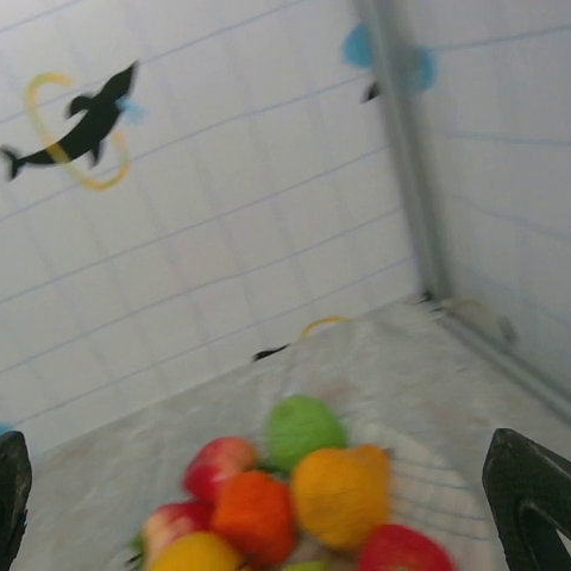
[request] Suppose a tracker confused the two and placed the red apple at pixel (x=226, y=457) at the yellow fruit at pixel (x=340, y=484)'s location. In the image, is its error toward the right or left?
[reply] right
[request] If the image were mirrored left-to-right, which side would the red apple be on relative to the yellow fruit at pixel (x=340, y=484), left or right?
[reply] right
